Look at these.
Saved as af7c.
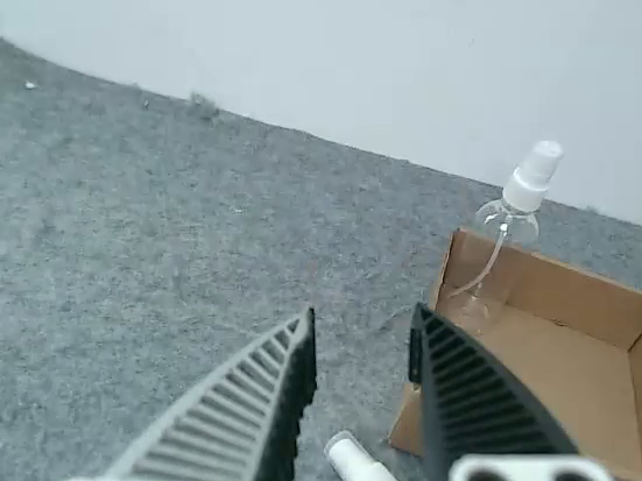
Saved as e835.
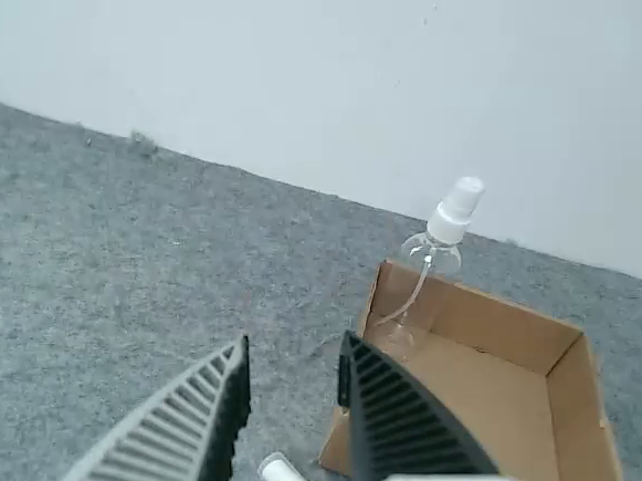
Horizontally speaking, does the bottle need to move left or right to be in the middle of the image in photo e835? Left
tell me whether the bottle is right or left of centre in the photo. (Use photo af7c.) Right
